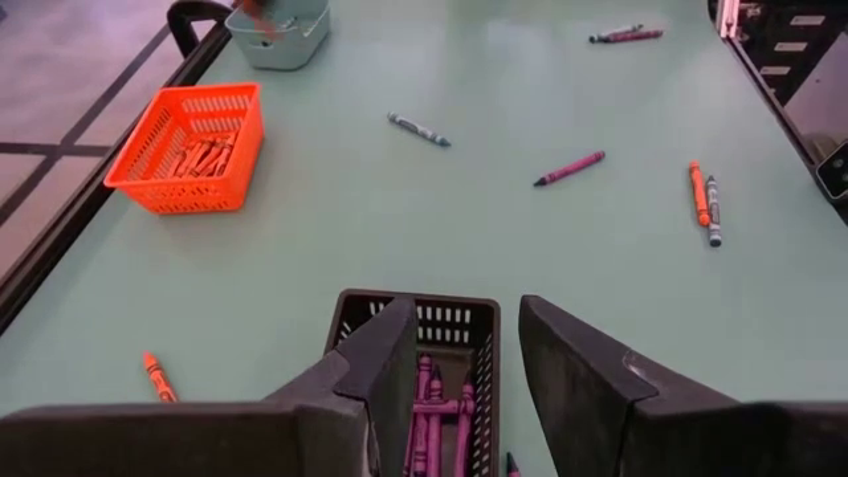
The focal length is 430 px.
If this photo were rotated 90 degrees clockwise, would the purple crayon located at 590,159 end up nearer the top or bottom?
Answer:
bottom
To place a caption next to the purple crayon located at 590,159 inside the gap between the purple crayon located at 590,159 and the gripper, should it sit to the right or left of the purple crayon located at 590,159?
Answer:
left
